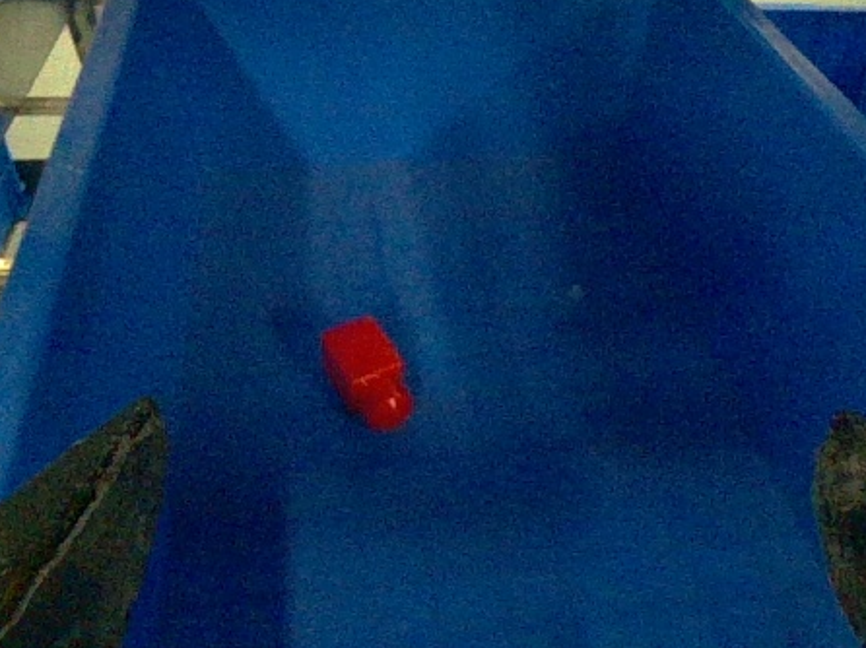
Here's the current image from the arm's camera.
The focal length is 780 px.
What does the red block seen at <366, 369> measure lengthwise?
6.3 cm.
How wide is the red block seen at <366, 369> from the gripper's point of view?
Close to 3.9 cm.
